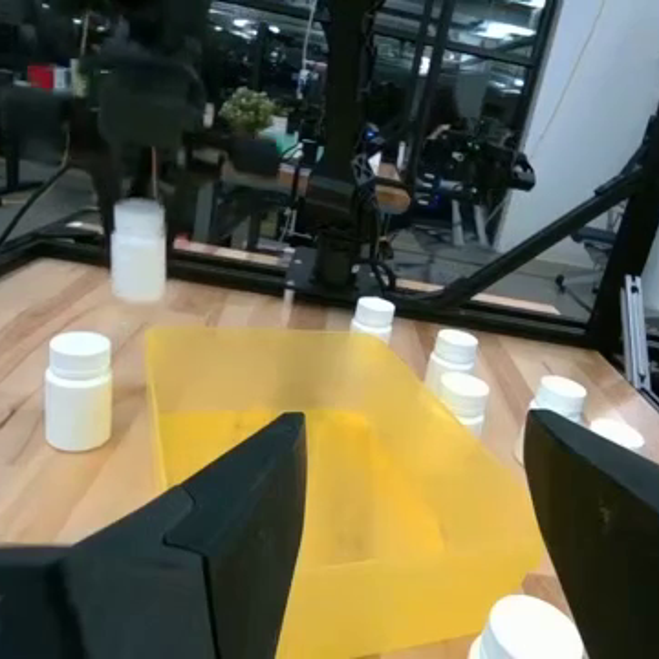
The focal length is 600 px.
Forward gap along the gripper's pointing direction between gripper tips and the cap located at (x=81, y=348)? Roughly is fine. 25 centimetres
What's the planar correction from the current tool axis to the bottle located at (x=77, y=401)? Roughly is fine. left 19 centimetres / down 11 centimetres
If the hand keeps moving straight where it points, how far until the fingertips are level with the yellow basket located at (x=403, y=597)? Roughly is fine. 11 centimetres
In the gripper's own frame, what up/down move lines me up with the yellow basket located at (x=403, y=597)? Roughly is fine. down 15 centimetres
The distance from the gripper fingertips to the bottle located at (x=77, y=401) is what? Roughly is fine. 32 centimetres
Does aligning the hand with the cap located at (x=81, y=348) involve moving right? no
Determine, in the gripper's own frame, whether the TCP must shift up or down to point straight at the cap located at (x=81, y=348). down
